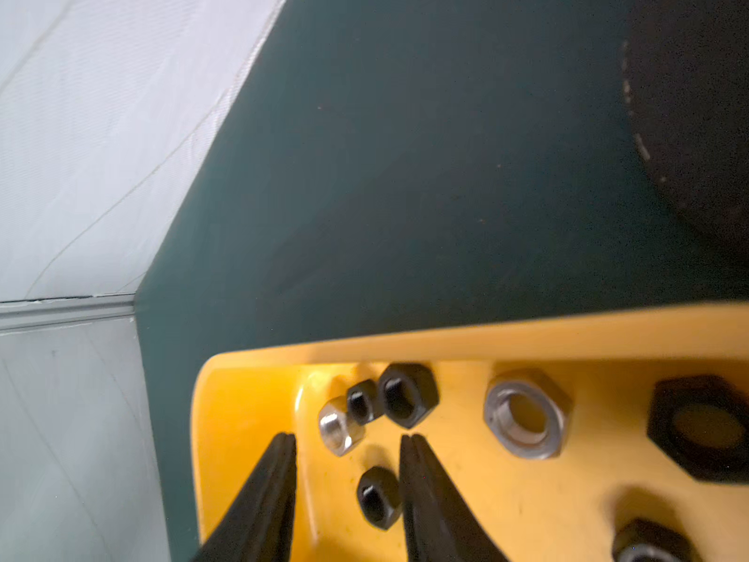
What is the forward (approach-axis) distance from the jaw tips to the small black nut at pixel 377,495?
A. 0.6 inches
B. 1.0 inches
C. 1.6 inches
B

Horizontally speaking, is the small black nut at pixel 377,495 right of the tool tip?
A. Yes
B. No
A

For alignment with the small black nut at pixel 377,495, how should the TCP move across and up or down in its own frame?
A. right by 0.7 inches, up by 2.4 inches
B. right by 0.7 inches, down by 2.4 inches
B

